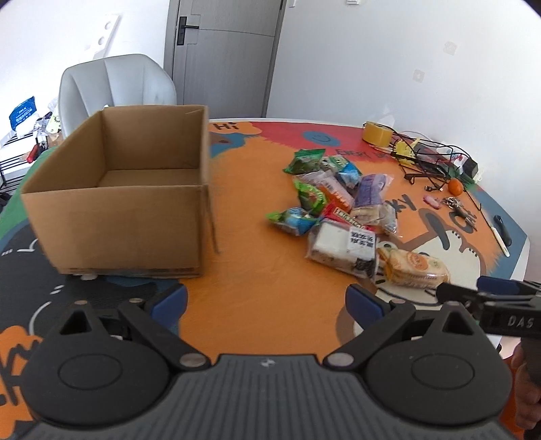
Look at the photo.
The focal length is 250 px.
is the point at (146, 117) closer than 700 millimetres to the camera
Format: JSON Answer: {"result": true}
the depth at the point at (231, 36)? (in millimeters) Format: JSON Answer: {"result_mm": 1474}
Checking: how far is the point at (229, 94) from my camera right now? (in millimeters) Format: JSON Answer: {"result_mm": 1811}
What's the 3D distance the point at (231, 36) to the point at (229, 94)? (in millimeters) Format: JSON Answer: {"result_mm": 495}
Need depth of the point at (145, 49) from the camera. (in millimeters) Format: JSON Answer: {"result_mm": 1283}
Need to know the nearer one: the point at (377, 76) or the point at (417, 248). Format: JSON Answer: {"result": "point at (417, 248)"}
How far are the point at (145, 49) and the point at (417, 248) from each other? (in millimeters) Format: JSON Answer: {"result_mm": 1920}
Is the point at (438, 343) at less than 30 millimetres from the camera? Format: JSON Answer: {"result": false}
